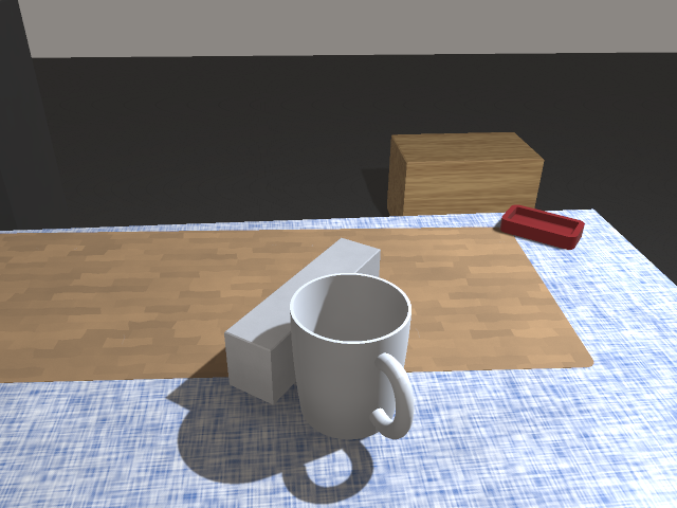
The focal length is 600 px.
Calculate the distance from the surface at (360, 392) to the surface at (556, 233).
31.6 centimeters
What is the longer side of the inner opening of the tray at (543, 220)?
6.3 centimeters
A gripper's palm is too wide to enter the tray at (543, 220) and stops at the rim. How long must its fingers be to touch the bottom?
0.8 centimeters
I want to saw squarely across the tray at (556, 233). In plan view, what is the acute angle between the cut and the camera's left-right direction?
58°
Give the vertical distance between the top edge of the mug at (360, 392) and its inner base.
7.2 centimeters
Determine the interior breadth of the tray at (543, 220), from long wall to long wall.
3.1 centimeters
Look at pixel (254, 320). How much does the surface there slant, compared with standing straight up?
90°
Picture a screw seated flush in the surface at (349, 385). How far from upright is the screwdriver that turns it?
87°
